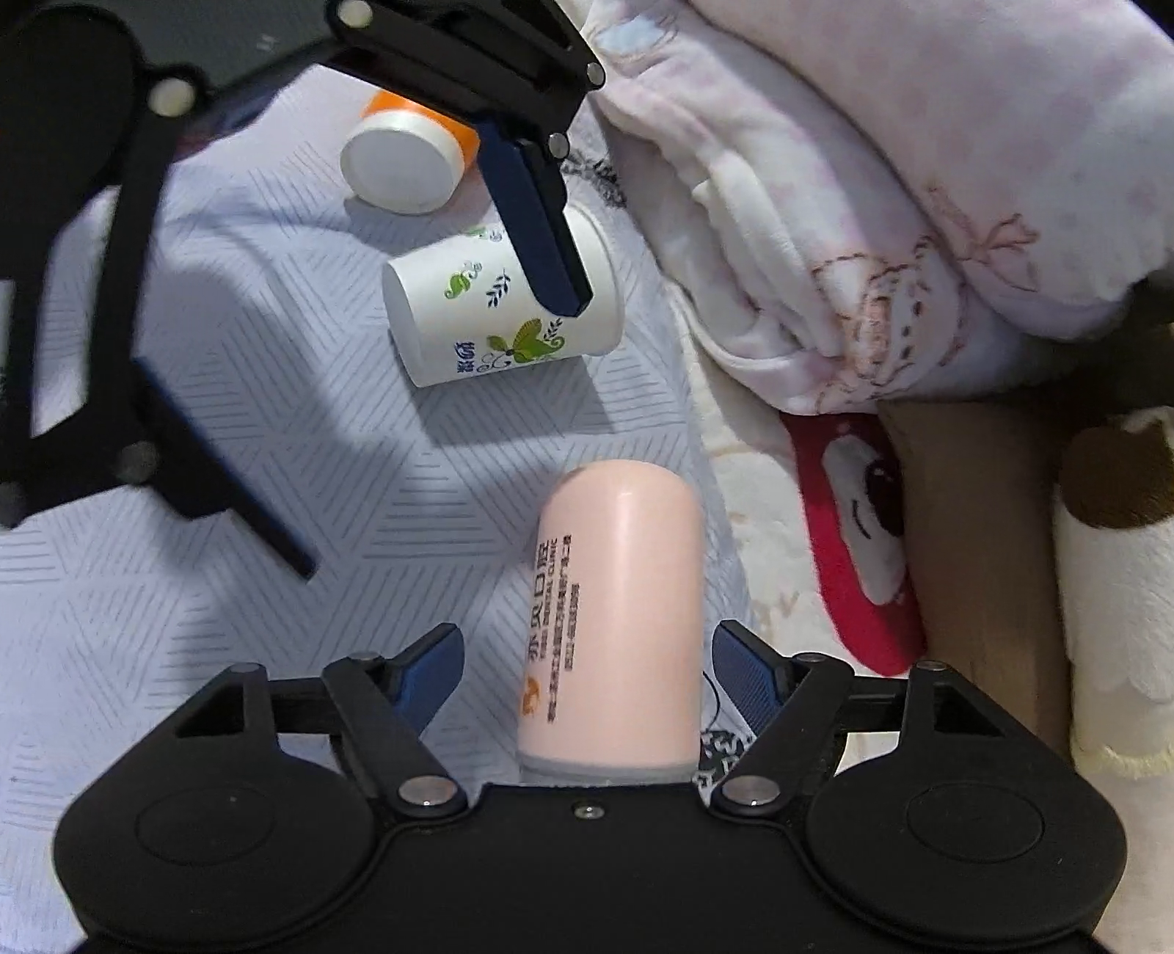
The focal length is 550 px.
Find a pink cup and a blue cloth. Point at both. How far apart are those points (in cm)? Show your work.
Pink cup: at (616, 609), depth ≈ 16.0 cm
Blue cloth: at (219, 601), depth ≈ 16.1 cm
Gap across the image ≈ 13.9 cm
Depth gap = 16.1 − 16.0 = 0.1 cm
Total distance = √(gap across the image² + depth gap²) = √(13.9² + 0.1²) = 13.9 cm
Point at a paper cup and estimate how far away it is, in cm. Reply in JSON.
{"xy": [507, 309], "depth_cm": 18.1}
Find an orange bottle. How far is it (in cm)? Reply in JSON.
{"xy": [408, 161], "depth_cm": 19.5}
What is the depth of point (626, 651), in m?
0.155
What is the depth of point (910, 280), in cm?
21.2
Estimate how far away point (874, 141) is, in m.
0.191
